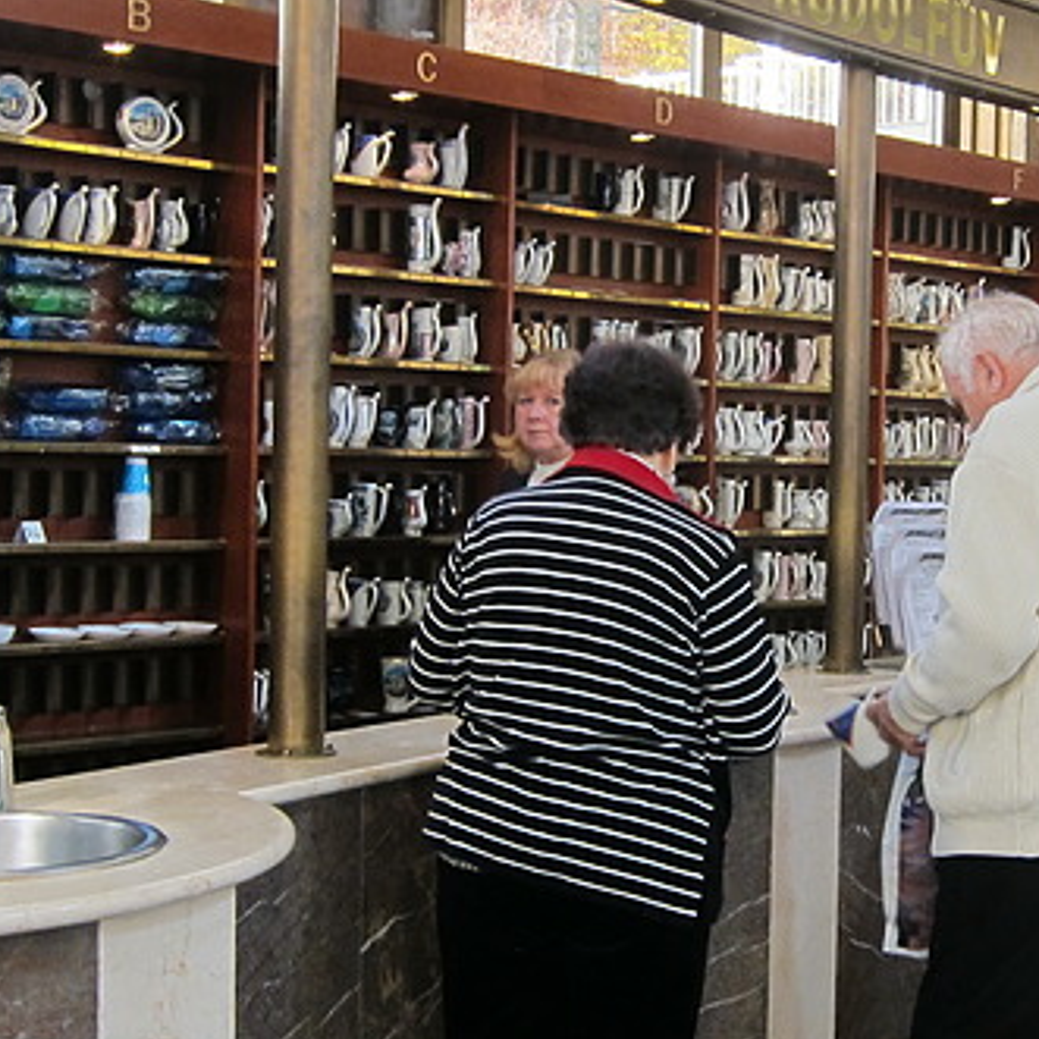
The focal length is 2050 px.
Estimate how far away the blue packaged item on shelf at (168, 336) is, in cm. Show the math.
Endpoints: (120, 332), (215, 338)
True span ≈ 30.2 cm
Span in pixels = √((215 - 120)² + (338 - 332)²) = 95 px
Distance = focal length × true span / span in pixels = 2050 × 30.2 / 95 = 651.7 cm
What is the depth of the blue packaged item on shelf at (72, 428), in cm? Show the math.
Endpoints: (16, 428), (115, 428)
True span ≈ 30.6 cm
Span in pixels = 115 - 16 = 99 px
Distance = focal length × true span / span in pixels = 2050 × 30.6 / 99 = 633.6 cm
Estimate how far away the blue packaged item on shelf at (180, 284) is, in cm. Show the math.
Endpoints: (126, 280), (223, 284)
True span ≈ 31.4 cm
Span in pixels = √((223 - 126)² + (284 - 280)²) = 97 px
Distance = focal length × true span / span in pixels = 2050 × 31.4 / 97 = 663.6 cm
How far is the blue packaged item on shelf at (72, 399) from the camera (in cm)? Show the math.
Endpoints: (19, 397), (113, 401)
True span ≈ 29.3 cm
Span in pixels = √((113 - 19)² + (401 - 397)²) = 94 px
Distance = focal length × true span / span in pixels = 2050 × 29.3 / 94 = 639.0 cm
